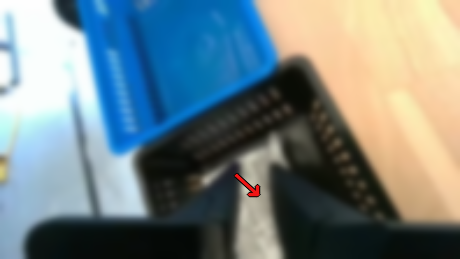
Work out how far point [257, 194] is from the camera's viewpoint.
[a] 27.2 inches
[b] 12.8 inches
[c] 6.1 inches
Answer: c
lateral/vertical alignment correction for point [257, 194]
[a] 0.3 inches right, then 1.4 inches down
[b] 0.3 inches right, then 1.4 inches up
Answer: a
